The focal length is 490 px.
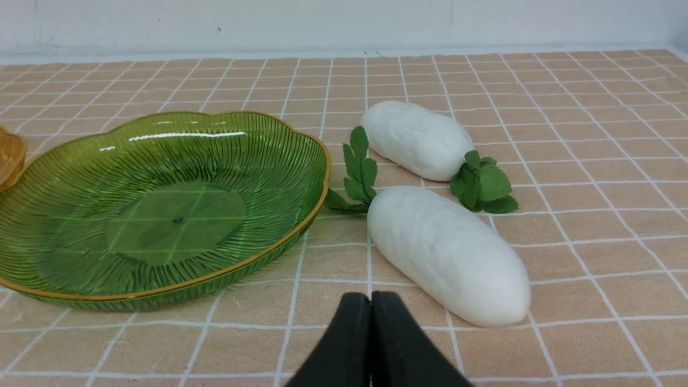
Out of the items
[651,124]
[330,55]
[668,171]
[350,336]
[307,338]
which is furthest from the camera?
[330,55]

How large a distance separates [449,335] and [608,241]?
15.6 centimetres

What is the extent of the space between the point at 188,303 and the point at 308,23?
0.509m

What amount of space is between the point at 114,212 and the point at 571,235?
1.169 feet

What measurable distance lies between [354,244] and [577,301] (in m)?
0.152

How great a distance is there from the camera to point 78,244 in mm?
360

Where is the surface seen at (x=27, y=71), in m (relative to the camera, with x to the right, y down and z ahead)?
(-0.450, -0.180, 0.674)

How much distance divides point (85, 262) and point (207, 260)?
0.085 meters

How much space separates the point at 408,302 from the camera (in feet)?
1.010

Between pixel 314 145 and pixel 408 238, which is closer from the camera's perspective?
pixel 408 238

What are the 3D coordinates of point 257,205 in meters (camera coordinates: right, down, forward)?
(-0.079, 0.002, 0.399)

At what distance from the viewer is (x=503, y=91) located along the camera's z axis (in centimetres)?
59.7

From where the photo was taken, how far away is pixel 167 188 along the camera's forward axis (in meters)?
0.425

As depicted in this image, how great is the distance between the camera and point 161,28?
699 millimetres

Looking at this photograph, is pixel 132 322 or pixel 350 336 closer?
pixel 350 336

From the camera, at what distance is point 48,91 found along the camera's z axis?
2.011 feet

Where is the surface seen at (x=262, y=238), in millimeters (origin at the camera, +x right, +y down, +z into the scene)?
(-68, 27, 362)

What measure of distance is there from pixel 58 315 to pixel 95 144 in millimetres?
168

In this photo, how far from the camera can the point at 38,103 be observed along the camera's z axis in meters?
0.584

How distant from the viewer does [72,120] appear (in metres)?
0.542

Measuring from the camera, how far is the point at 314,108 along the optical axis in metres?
0.563

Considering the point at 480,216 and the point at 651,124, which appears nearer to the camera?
the point at 480,216

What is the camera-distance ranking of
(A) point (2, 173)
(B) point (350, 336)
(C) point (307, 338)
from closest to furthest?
(B) point (350, 336) → (C) point (307, 338) → (A) point (2, 173)
